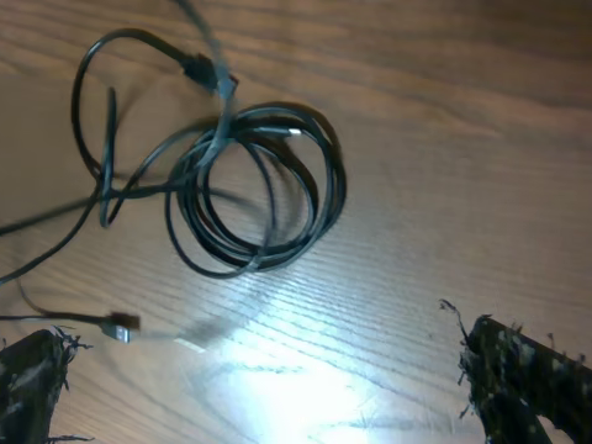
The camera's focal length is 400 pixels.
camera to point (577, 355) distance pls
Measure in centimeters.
24.8 cm.
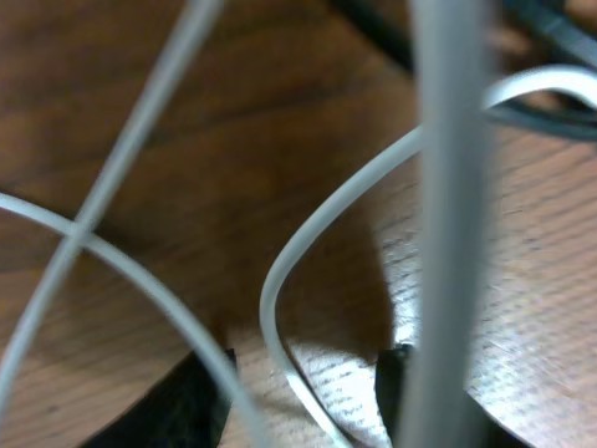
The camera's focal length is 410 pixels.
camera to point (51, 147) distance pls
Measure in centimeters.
8.6 cm.
